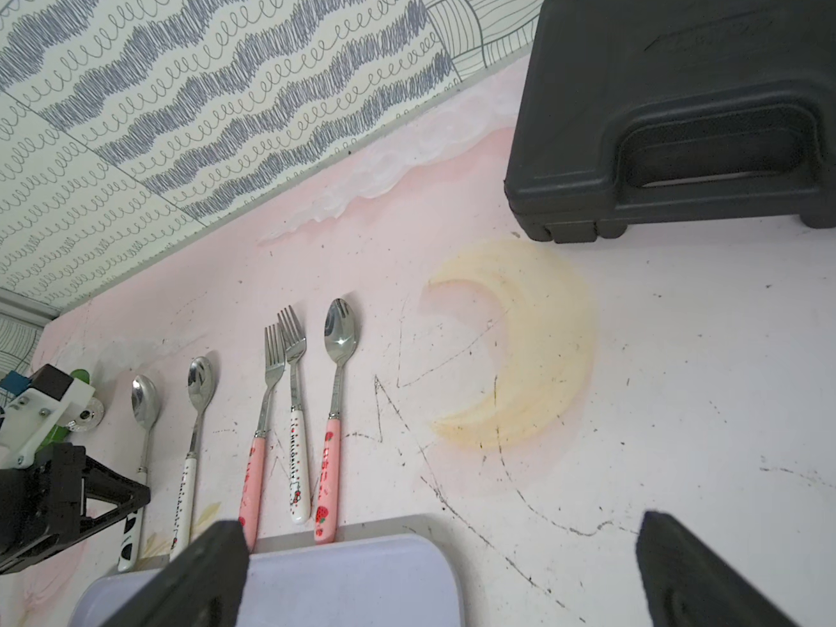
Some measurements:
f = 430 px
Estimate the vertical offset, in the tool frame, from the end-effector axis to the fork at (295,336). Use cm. Down by 12.8cm
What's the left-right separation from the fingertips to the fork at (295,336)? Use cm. Left by 13.9cm
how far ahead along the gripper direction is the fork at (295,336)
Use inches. 11.4in
